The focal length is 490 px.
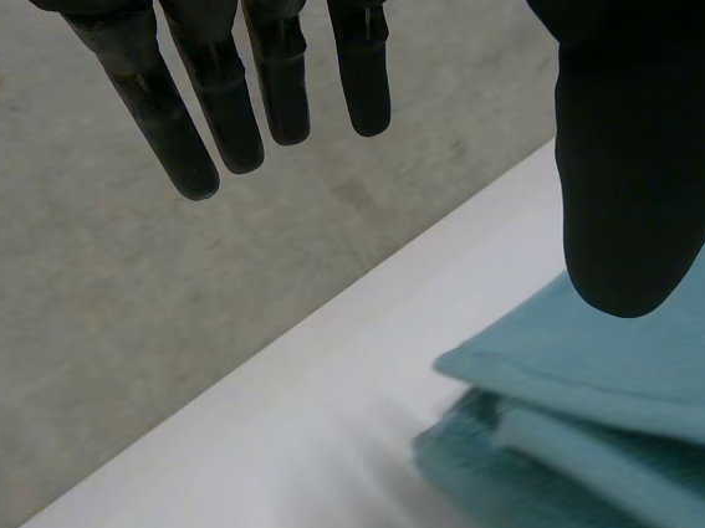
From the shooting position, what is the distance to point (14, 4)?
516 mm

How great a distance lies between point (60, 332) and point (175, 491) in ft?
0.825

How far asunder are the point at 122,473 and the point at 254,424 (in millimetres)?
182

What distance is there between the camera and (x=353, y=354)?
46.4 centimetres

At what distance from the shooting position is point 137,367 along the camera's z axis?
22.76 inches

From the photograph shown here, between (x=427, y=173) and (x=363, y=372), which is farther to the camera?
(x=427, y=173)

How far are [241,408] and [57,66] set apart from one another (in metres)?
0.418

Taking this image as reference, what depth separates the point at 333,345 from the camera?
0.508 metres

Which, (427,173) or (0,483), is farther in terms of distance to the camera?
(427,173)

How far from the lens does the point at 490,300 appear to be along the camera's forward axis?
428 mm

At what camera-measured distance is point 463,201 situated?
2.360 feet

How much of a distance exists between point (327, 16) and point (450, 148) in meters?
0.246

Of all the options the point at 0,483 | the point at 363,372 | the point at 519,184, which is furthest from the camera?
the point at 519,184

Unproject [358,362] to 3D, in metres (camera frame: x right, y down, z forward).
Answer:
(0.006, 0.089, 0.444)

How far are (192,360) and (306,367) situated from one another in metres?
0.179

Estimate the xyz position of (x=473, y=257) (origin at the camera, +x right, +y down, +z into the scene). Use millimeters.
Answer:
(131, -7, 528)

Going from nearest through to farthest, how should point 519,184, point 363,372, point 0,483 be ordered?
point 363,372
point 0,483
point 519,184

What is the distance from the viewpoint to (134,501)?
436 mm

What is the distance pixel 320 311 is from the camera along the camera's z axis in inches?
25.06

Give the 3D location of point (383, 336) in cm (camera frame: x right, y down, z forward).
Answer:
(3.0, 6.9, 46.6)

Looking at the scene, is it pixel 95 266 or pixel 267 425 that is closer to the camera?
pixel 267 425

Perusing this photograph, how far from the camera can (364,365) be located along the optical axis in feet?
1.423

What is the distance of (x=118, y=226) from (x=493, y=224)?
1.436 ft
